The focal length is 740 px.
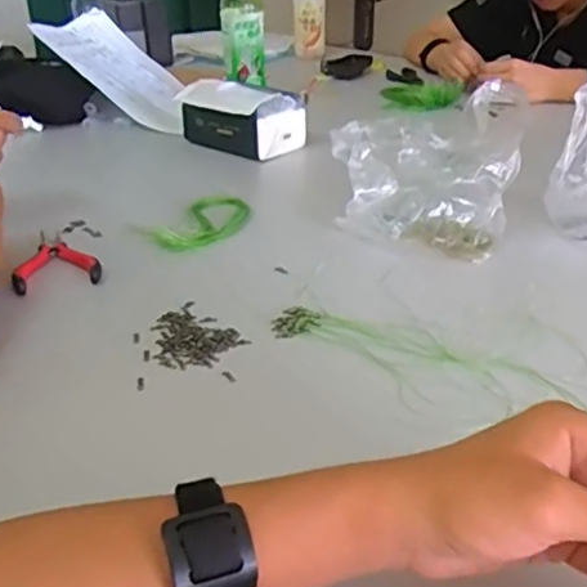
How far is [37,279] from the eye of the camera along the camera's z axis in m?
0.694

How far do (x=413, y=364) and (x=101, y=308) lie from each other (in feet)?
0.832

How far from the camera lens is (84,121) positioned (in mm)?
1154

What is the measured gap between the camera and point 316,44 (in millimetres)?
1532

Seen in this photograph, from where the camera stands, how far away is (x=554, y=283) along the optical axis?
636 mm

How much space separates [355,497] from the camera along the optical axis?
32.2 cm

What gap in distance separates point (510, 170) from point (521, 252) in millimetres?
78

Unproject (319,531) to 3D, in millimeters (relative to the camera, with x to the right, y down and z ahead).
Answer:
(12, 103, 322)

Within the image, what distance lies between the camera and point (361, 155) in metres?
0.711

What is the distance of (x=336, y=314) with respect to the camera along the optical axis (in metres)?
0.610

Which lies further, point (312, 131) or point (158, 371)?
point (312, 131)

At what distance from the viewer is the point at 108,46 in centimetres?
128.4

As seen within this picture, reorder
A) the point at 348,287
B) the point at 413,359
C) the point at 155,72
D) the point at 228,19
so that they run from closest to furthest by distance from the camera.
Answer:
the point at 413,359 → the point at 348,287 → the point at 228,19 → the point at 155,72

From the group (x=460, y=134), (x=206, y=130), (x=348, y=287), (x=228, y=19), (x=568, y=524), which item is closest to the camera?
(x=568, y=524)

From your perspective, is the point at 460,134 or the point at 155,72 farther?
the point at 155,72

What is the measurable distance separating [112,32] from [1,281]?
732mm

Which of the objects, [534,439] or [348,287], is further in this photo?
[348,287]

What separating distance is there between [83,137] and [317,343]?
73.0 centimetres

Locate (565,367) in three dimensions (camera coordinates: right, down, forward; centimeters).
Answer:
(19.8, 5.4, 53.4)

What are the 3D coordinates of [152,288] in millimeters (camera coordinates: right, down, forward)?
(-118, -4, 624)

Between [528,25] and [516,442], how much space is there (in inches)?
51.80

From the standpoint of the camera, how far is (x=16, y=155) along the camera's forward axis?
3.601 feet

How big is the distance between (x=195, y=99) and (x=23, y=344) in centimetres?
53.6
